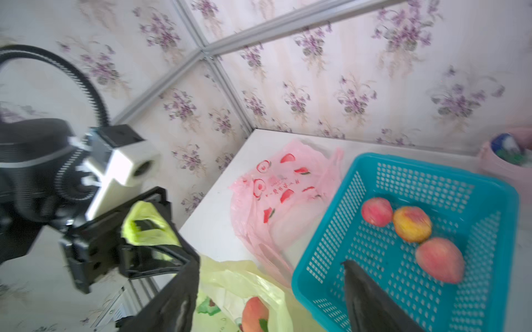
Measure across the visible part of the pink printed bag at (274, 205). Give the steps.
Real size ≈ 37.3 cm
Opposite edges: (252, 253), (304, 144)
Size in pixels = √((304 - 252)² + (253 - 144)²) = 121 px
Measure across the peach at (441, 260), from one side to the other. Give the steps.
Real size ≈ 6.5 cm
Opposite edges: (431, 275), (454, 244)
Size in pixels = √((454 - 431)² + (275 - 244)²) = 39 px
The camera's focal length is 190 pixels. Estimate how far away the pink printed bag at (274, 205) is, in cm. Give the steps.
Depth = focal length × real size / size in pixels = 190 × 37.3 / 121 = 58.6 cm
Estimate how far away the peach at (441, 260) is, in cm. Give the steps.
Depth = focal length × real size / size in pixels = 190 × 6.5 / 39 = 31.7 cm
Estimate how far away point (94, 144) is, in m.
0.162
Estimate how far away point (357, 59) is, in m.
0.498
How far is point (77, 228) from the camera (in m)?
0.165
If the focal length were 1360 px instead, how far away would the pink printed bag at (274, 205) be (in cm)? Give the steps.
Depth = focal length × real size / size in pixels = 1360 × 37.3 / 121 = 419.2 cm
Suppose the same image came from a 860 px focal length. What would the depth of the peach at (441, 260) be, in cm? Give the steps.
Depth = focal length × real size / size in pixels = 860 × 6.5 / 39 = 143.3 cm
